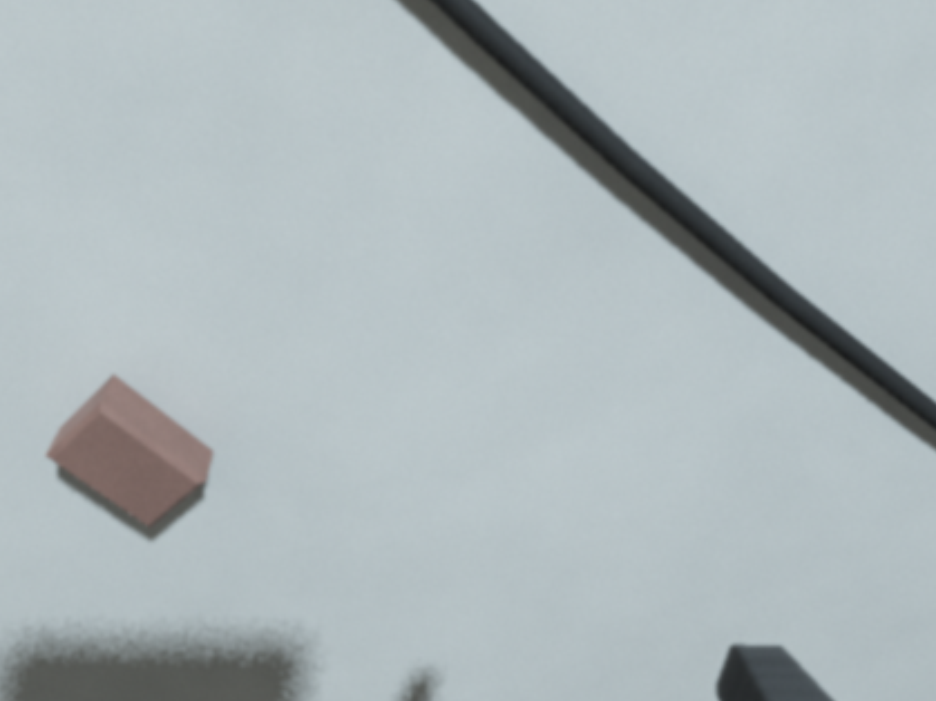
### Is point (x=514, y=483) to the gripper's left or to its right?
right

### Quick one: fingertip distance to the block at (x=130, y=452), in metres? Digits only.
0.08

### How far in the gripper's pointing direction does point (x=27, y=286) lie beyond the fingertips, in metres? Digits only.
0.08

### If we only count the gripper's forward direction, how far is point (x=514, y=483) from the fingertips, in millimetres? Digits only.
84

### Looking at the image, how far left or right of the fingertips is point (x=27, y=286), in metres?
0.06 left

